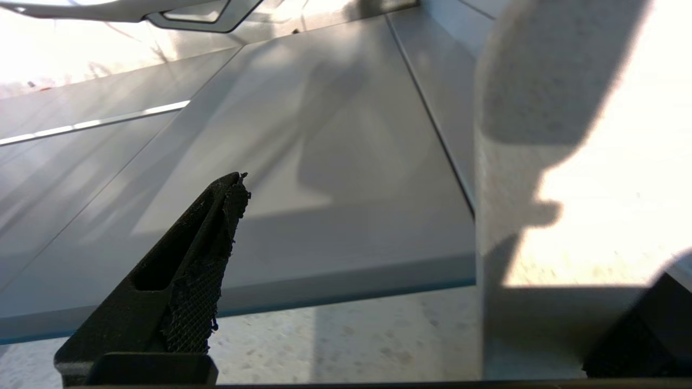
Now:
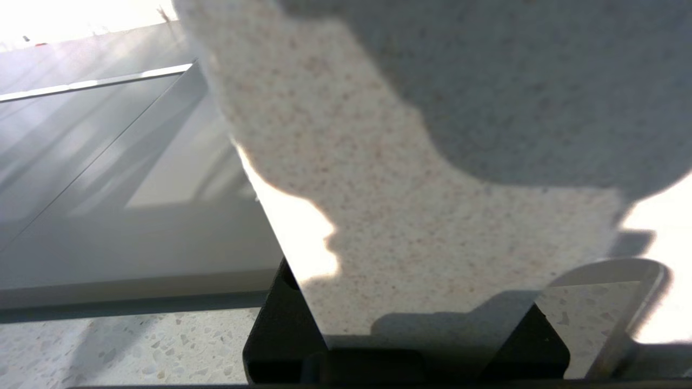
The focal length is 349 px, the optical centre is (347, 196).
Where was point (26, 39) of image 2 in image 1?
[31, 84]
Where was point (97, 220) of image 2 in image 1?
[100, 251]
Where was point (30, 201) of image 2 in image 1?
[35, 236]
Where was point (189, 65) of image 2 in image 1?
[187, 101]
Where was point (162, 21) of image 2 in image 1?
[161, 62]
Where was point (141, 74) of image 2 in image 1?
[143, 112]
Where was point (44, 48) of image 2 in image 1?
[48, 92]
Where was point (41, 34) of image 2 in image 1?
[46, 80]
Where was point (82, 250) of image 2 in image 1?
[86, 280]
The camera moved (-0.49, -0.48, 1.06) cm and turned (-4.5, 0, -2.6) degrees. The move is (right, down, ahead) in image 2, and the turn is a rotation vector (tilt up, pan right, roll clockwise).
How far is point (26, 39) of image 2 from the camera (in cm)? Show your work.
In image 1: (31, 84)
Lens distortion: small
Corrected for the turn = (31, 84) rotated by (4.5, 0, 2.6) degrees = (27, 38)
Shift in x = 27 - 26 = 1 px, too small to triangulate
Depth by eye ≈ 83.7 cm
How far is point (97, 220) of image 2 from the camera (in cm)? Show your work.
In image 1: (100, 251)
Lens distortion: small
Corrected for the turn = (100, 251) rotated by (4.5, 0, 2.6) degrees = (100, 212)
Shift in y = 212 - 220 = -8 px, too small to triangulate
Depth by eye ≈ 23.1 cm
